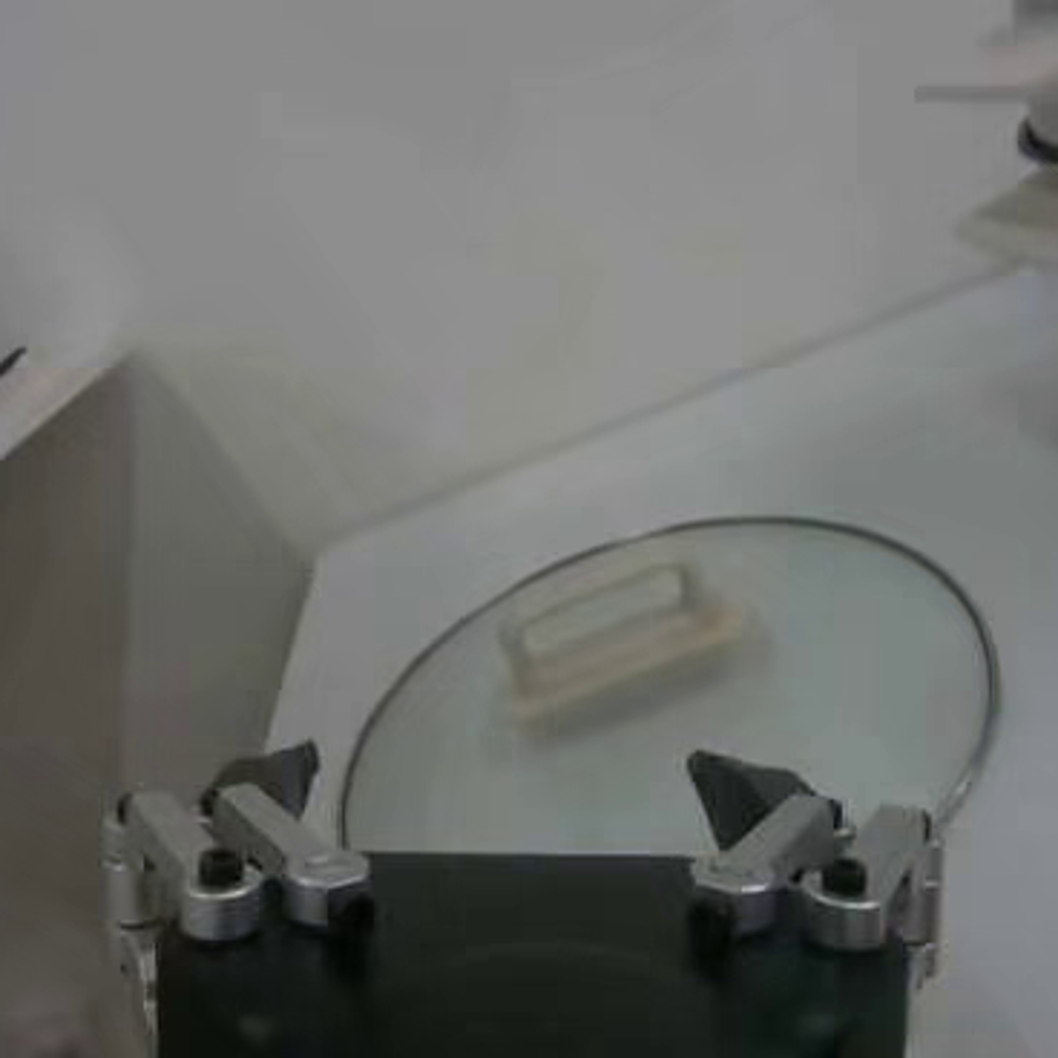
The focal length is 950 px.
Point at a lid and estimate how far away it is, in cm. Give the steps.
Position in the image: (769, 639)
Opposite edges: (374, 717), (992, 661)
Size in the image = √((992 − 374)² + (717 − 661)²) = 621 px
Actual size ≈ 27.8 cm
Distance = focal length × actual size ÷ size in the image = 950 × 27.8 ÷ 621 = 42.5 cm
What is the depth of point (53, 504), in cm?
71.0
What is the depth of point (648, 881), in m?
0.157
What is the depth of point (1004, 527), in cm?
41.5
